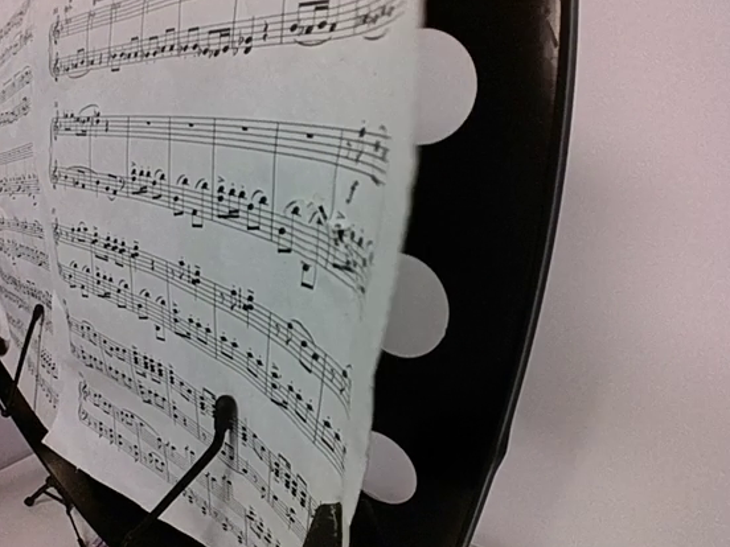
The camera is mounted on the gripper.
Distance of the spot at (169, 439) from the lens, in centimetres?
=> 15.2
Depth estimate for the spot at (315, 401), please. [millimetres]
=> 99
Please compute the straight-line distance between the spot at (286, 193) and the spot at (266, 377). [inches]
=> 1.9
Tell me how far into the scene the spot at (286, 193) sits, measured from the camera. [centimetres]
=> 9.5
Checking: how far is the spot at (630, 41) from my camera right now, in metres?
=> 0.354
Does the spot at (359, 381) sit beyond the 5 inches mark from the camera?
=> No
